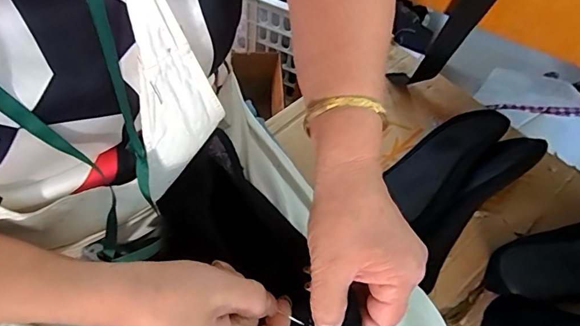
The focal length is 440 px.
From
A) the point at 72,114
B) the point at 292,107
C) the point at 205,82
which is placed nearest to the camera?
the point at 72,114

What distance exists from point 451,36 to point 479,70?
644 mm

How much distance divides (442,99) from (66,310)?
1.990ft

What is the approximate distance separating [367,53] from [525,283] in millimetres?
324

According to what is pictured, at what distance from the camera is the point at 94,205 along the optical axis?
315 mm

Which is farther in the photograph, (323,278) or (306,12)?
(306,12)

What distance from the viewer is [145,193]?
0.955ft

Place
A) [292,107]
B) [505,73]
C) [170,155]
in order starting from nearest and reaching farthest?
[170,155] → [292,107] → [505,73]

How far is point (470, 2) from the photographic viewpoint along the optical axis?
513 mm

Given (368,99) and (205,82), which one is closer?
(205,82)

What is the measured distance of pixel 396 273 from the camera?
0.891 ft

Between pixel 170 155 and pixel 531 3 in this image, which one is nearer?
pixel 170 155

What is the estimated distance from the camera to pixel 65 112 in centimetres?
23.1

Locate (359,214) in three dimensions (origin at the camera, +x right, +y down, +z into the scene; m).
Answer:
(0.043, 0.033, 0.282)

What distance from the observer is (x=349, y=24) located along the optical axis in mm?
324

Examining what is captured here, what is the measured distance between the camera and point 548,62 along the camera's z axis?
1071 millimetres

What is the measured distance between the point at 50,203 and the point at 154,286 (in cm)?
9.8

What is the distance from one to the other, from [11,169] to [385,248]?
22.6cm

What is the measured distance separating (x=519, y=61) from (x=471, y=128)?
2.141 ft

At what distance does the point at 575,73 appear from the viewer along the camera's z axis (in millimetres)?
1033

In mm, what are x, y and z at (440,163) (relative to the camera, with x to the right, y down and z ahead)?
(182, 2, 564)

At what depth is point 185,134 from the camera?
292mm

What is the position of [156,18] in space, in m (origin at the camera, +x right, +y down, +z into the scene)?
(-0.067, -0.072, 0.220)
